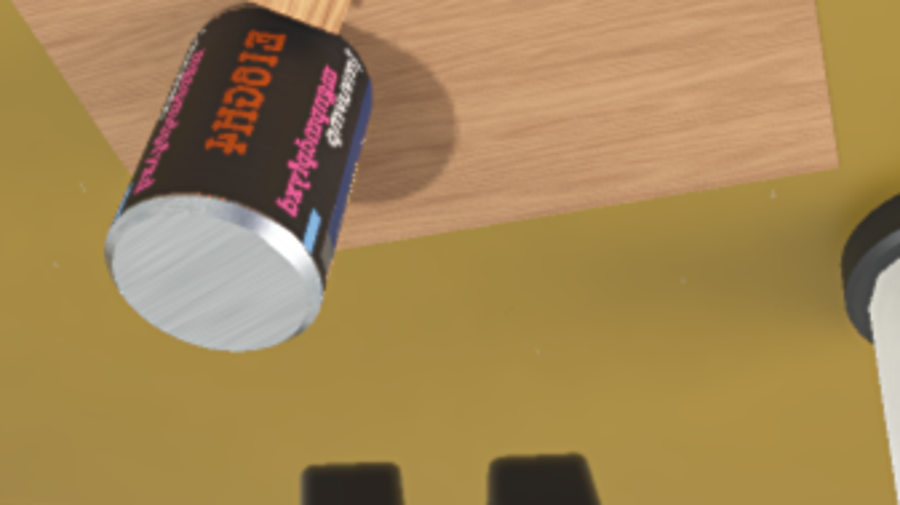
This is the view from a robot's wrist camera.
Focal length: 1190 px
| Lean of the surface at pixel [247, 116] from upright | 0 deg |
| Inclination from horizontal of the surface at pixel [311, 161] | 90 deg |
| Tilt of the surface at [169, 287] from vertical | 90 deg |
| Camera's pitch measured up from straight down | 46 deg |
